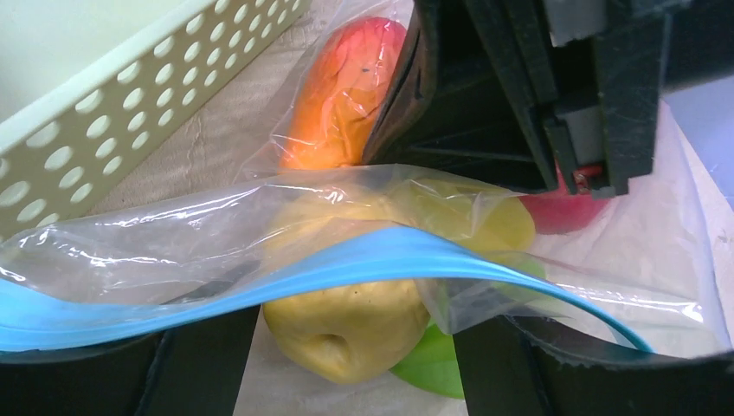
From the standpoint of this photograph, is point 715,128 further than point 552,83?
Yes

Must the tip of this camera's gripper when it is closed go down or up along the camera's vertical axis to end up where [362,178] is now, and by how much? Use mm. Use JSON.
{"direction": "up", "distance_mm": 37}

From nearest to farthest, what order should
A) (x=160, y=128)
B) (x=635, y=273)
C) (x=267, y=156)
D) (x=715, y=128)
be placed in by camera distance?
(x=160, y=128) → (x=267, y=156) → (x=635, y=273) → (x=715, y=128)

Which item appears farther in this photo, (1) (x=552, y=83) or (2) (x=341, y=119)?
(2) (x=341, y=119)

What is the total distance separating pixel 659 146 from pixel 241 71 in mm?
416

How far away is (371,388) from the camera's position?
18.2cm

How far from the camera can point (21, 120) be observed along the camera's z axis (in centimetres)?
8.6

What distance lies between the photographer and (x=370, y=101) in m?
0.178

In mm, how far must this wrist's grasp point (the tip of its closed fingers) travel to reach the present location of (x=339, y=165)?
50

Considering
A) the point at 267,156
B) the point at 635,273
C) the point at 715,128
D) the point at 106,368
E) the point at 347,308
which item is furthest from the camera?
the point at 715,128

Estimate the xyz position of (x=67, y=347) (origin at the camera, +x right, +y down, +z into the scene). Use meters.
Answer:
(-0.057, 0.026, 0.069)

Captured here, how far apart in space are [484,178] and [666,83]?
6.6 centimetres

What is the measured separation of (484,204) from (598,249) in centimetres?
20.6

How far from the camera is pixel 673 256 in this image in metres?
0.331

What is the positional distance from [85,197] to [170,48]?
7.0 cm

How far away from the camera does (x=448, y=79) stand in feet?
0.300

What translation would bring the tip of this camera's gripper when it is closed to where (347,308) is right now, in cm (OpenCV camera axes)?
(0.0, 0.7, -3.1)

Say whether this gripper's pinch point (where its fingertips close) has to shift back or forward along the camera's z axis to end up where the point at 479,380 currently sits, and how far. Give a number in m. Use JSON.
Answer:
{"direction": "back", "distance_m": 0.045}

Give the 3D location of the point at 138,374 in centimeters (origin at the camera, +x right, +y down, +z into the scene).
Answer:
(-4.3, 3.1, 6.9)

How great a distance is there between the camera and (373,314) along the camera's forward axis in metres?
0.119

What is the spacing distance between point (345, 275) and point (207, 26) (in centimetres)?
10.7

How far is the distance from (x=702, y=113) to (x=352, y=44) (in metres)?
0.492

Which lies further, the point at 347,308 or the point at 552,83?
the point at 347,308

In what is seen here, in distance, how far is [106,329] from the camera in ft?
0.267

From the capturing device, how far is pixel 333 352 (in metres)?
0.131

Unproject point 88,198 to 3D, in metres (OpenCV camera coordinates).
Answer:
(-0.112, -0.005, 0.146)

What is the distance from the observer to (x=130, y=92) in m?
0.117
